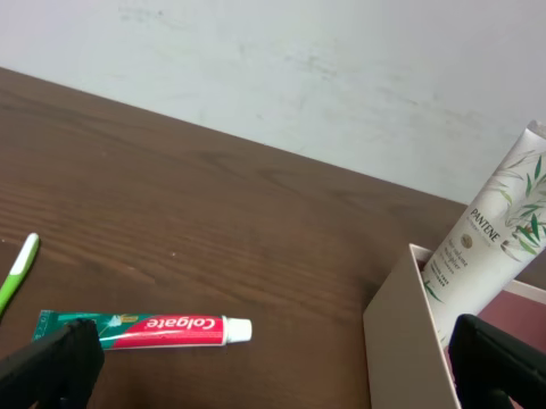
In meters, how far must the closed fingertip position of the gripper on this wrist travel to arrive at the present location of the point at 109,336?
0.188

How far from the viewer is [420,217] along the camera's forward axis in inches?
22.89

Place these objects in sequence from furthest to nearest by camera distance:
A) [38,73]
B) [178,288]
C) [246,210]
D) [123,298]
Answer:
[38,73] > [246,210] > [178,288] > [123,298]

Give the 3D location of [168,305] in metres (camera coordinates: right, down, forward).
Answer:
(-0.084, 0.081, 0.294)

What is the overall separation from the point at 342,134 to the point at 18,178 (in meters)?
0.455

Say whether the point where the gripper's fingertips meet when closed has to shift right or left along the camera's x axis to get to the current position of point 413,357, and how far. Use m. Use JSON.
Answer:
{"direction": "right", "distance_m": 0.098}

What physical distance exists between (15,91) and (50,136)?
5.28 inches

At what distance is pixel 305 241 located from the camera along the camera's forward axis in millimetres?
430

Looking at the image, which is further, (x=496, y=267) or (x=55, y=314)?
(x=55, y=314)

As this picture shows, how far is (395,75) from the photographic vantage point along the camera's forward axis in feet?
1.840

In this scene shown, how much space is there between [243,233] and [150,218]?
3.90 inches

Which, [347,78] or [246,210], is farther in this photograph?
[347,78]

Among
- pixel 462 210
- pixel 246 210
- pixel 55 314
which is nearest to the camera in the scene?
pixel 55 314

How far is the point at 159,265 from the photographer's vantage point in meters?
0.326

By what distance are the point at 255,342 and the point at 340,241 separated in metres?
0.198

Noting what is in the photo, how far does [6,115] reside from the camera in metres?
0.448

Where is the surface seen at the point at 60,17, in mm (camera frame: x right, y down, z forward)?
(-303, -268, 519)

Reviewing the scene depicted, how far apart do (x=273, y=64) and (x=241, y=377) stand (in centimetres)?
44.3

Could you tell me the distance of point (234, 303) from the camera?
0.317 meters

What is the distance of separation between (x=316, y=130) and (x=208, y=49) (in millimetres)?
209

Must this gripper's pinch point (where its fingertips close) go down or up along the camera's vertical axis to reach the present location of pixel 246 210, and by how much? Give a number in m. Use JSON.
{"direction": "up", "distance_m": 0.027}

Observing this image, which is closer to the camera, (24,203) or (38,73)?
(24,203)

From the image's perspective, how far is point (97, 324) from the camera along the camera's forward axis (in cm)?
24.5

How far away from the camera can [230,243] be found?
0.383m

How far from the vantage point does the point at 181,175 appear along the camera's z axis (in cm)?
46.3

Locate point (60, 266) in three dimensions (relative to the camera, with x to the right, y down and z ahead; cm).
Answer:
(-17.0, 5.0, 29.1)

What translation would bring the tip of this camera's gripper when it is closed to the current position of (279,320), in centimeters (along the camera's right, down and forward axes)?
(0.8, 6.6, 22.2)
